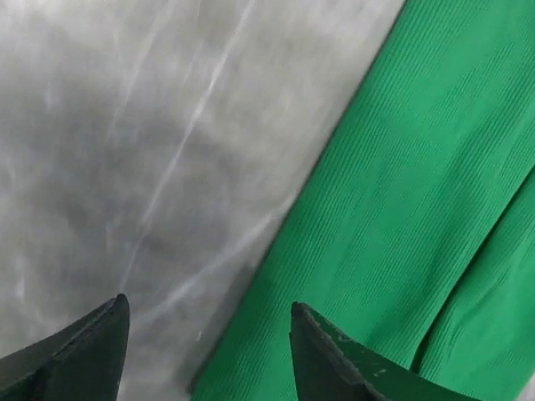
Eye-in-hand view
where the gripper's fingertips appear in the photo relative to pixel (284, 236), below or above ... below
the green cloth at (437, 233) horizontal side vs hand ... right
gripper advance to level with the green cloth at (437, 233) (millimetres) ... 51
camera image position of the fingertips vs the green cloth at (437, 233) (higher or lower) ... lower
